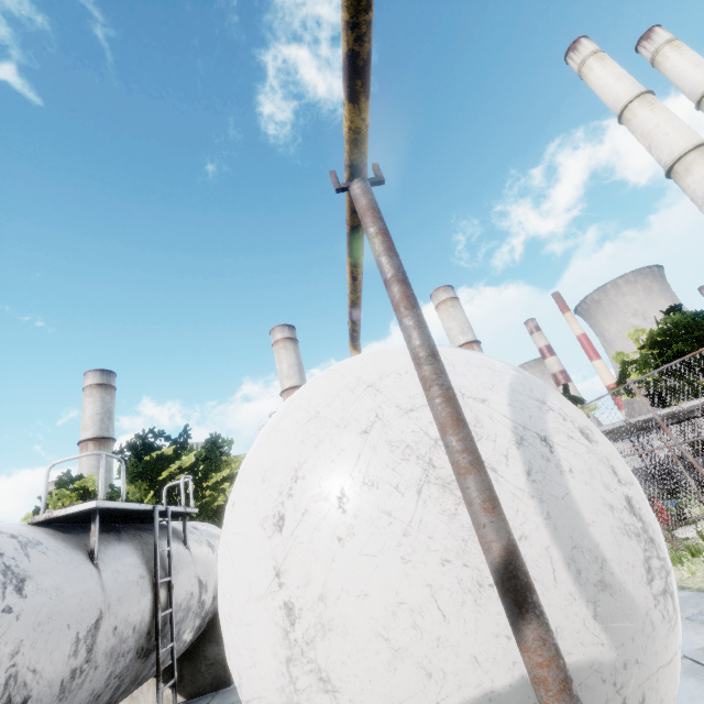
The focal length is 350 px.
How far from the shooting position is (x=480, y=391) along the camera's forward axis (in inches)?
89.4

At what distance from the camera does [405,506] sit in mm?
1795

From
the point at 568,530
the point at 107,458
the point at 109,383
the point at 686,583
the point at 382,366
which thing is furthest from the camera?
the point at 109,383

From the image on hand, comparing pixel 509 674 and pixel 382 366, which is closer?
pixel 509 674

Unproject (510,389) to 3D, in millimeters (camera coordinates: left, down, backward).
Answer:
(-1058, 253, -2344)

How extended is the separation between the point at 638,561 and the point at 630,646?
0.39 meters

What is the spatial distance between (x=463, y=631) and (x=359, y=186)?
223 cm

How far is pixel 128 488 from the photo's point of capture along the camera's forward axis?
17766 millimetres

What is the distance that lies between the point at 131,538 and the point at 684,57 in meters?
46.4

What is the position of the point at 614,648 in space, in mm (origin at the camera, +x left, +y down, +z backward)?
(-1216, 1374, -1632)

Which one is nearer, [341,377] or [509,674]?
[509,674]

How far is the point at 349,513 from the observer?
6.10 ft

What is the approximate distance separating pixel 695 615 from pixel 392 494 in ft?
24.8

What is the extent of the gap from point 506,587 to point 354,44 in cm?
209

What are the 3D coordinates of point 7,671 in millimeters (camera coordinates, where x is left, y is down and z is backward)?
(3504, 3246, -3576)

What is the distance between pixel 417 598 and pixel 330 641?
19.0 inches

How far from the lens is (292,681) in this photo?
1768 mm

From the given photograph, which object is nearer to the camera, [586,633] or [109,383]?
[586,633]

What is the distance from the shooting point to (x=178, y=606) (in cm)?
706

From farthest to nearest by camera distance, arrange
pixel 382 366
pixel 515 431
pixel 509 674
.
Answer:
pixel 382 366
pixel 515 431
pixel 509 674

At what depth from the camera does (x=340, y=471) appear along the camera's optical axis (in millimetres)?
2002

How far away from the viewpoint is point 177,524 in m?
9.44

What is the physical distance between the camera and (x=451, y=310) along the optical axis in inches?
2894
